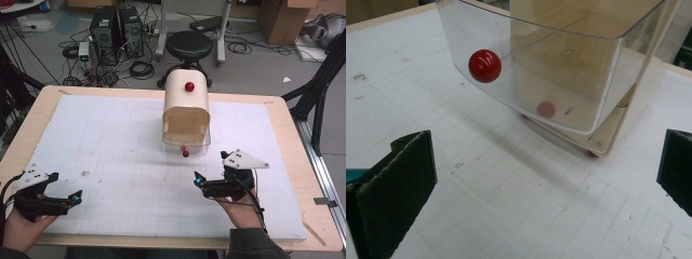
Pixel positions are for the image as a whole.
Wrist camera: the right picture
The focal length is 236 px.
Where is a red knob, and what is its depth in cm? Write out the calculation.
Position in the image: (485, 66)
Edges: (468, 66), (500, 66)
Apparent size = 500 - 468 = 32 px
Physical size ~ 1.7 cm
Depth = focal length * physical size / apparent size = 236 * 1.7 / 32 = 12.5 cm
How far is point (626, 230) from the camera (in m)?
0.192
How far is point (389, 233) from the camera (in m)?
0.064
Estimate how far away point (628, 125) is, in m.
0.234
